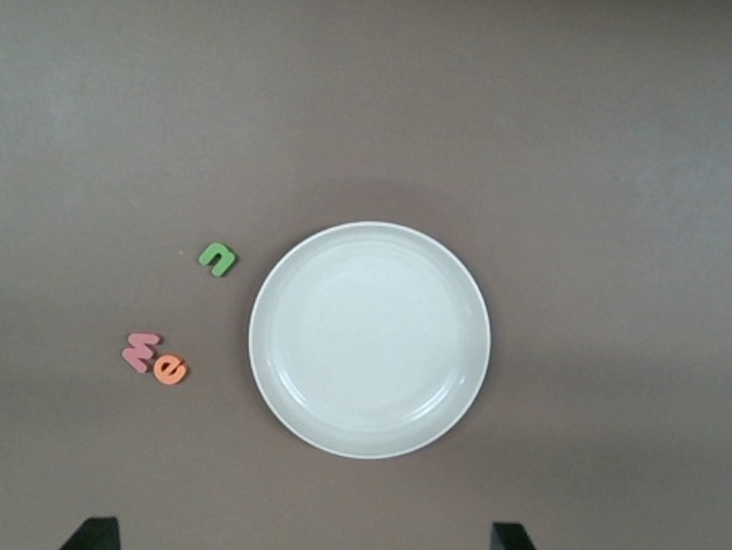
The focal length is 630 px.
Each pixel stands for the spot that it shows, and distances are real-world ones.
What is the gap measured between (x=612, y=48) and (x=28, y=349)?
55.2 cm

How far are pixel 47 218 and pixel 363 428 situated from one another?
0.32 meters

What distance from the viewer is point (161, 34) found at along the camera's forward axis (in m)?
0.51

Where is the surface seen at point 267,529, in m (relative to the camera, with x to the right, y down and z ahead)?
(-0.089, 0.230, 0.554)

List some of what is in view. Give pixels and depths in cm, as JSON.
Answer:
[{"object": "beige plate", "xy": [371, 339], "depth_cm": 53.4}]

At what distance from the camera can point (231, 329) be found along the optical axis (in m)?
0.54

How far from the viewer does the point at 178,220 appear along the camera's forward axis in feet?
1.73

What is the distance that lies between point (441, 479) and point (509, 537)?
1.437ft

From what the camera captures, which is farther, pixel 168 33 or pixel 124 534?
pixel 124 534

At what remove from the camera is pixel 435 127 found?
52.6cm

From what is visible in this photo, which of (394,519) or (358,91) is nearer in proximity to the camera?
(358,91)

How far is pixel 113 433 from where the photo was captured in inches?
21.37

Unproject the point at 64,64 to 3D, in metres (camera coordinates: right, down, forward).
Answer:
(-0.246, -0.171, 0.513)

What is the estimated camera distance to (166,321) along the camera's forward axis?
534 millimetres

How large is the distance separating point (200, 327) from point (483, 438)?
26.5cm

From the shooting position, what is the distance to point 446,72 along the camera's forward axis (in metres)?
0.52

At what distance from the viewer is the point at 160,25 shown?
512 mm
